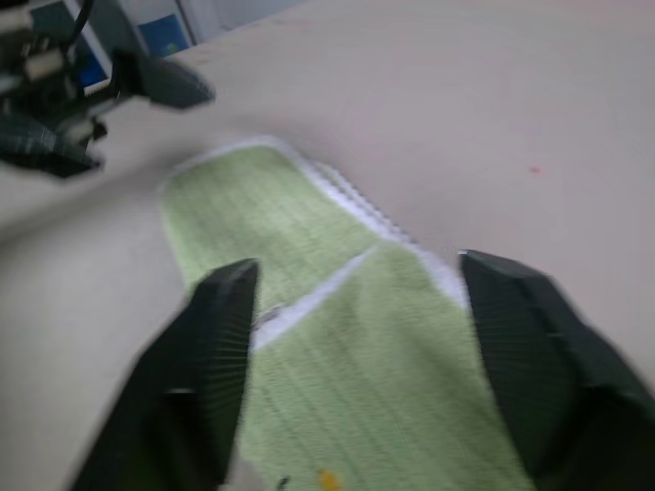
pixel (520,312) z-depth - 0.073 metres
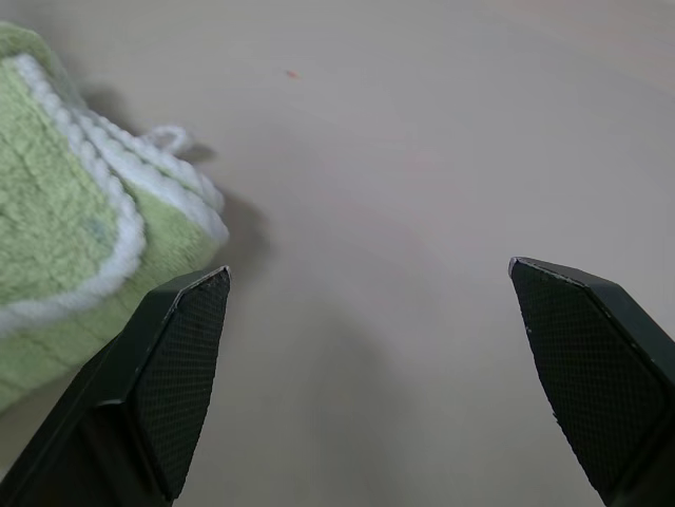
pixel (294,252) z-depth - 0.175 metres
